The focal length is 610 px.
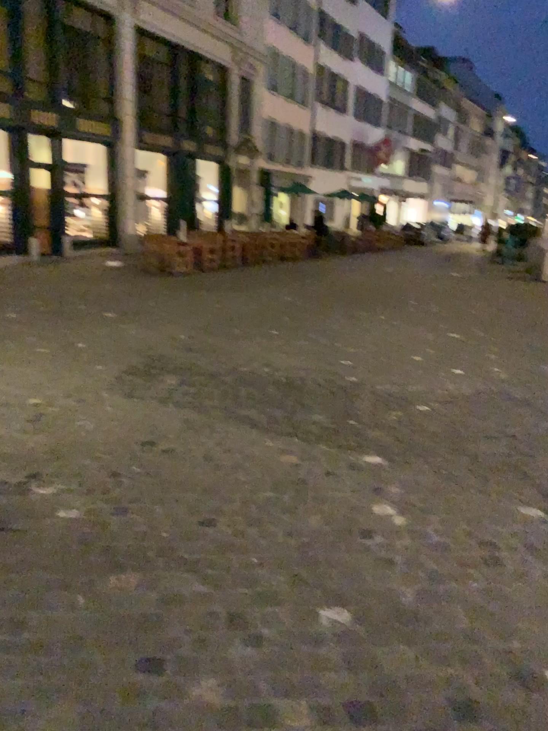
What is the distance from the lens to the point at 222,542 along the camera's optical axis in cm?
241

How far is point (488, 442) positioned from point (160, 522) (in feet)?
6.37

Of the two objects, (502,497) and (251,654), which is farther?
(502,497)

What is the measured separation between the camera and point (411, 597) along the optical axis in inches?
82.4

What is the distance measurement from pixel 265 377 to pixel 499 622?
2.92 meters

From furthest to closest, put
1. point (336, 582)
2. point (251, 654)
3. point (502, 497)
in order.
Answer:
1. point (502, 497)
2. point (336, 582)
3. point (251, 654)

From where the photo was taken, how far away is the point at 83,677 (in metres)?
1.71

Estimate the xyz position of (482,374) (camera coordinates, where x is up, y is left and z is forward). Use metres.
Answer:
(-0.13, -1.64, 4.76)

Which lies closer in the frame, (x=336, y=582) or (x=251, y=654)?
(x=251, y=654)

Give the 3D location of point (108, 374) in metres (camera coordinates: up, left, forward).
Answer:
(-0.13, 1.29, 4.77)

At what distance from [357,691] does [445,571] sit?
0.70 m

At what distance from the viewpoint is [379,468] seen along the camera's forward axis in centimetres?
312

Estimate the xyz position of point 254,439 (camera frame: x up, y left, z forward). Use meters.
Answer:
(-0.47, 0.11, 3.47)

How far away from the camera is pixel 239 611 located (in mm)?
1998

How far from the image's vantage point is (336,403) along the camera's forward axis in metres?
4.12

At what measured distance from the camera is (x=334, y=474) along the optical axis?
120 inches

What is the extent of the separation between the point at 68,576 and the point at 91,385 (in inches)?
96.4

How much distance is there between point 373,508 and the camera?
270 centimetres

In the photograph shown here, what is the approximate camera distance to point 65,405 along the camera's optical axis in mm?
4023

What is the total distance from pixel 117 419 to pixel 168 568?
1701 mm

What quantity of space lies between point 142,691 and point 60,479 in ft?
4.87

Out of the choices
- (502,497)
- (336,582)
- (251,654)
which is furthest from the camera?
(502,497)
